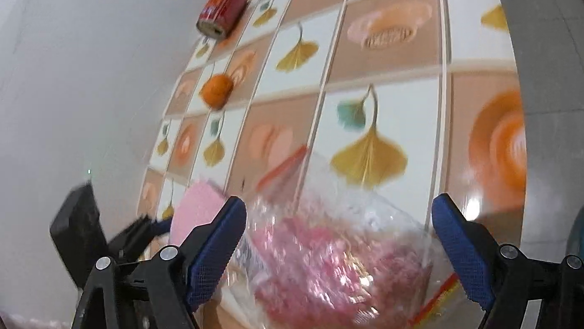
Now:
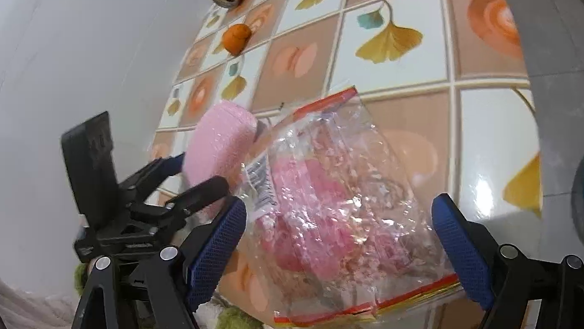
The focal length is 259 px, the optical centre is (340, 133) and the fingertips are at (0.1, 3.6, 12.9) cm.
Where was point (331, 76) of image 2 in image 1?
[303, 184]
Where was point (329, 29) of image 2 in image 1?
[306, 114]
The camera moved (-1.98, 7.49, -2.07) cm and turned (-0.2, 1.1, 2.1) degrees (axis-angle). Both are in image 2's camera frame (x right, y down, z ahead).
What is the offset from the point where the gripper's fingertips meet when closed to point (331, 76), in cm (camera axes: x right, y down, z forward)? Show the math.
In image 1: (303, 184)
Lens distortion: small
With the camera's turn undone = (303, 184) rotated by (0.2, -1.1, -2.1) degrees = (300, 185)
Shift in y = 185 - 76 = 109 px
Pixels from centre = 185 - 133 = 52 px
Depth = (focal length · move down - pixels from centre · move ahead) / shift = (259 · 7.49 - 52 · (-2.07)) / 109 = (1939.91 - (-107.64)) / 109 = 2047.55 / 109 = 18.8 cm
Right of the camera = (x - centre x) · depth / focal length = (331 - 340) · 18.8 / 259 = -0.7 cm
Down from the camera = (y - centre y) · depth / focal length = (76 - 133) · 18.8 / 259 = -4.1 cm
Offset = (right, down, depth) - fingertips = (-0.7, -4.1, 18.8) - (0.1, 3.6, 12.9) = (-0.8, -7.7, 5.9) cm
Between the fingers? no
